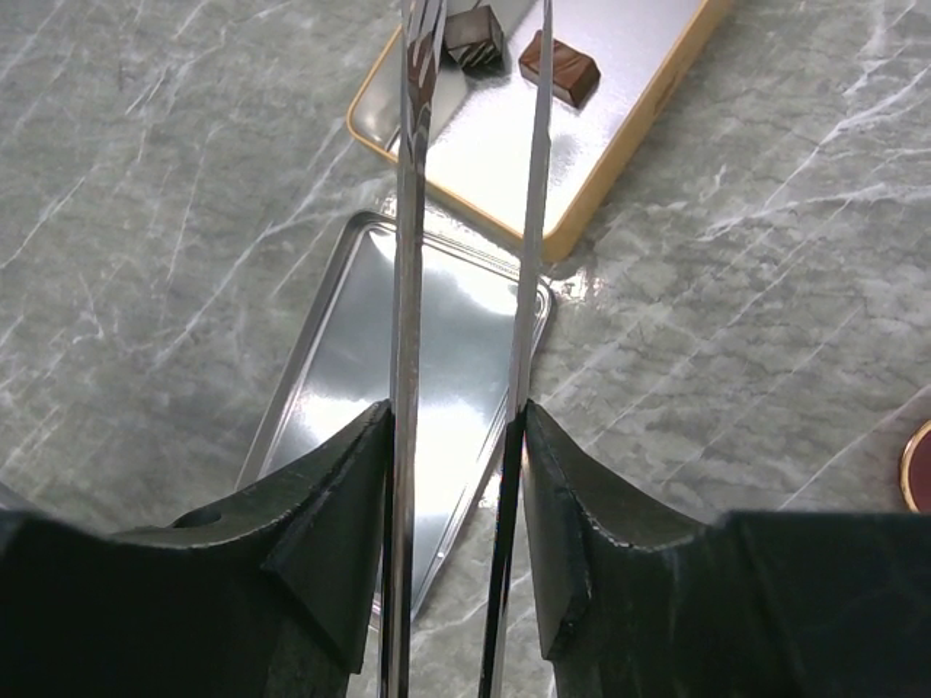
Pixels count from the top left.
With the gripper at the image centre, which of its sides is less likely to bump the tray near (645, 44), right or left? left
If this photo were placed immediately to the left of another photo, would the tray near (645, 44) be closer to the join than to this photo's outer edge? yes
